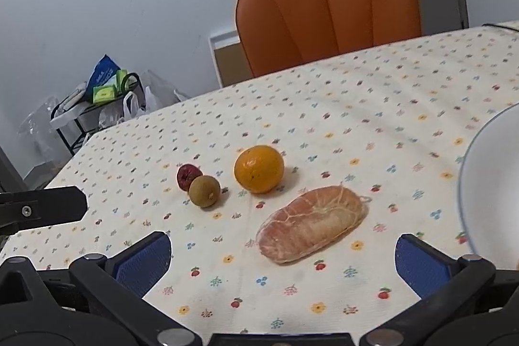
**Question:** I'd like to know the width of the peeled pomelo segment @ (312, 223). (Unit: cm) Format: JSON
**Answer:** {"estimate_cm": 3.8}

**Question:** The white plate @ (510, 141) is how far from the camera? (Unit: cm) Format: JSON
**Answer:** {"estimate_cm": 20.2}

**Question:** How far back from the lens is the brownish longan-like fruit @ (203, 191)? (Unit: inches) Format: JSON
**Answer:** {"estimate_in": 11.3}

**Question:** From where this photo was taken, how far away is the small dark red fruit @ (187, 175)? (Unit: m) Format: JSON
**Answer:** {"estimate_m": 0.315}

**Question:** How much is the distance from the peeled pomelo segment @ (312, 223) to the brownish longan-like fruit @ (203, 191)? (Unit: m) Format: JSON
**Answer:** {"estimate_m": 0.105}

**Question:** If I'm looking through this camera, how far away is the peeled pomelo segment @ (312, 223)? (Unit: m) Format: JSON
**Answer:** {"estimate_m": 0.225}

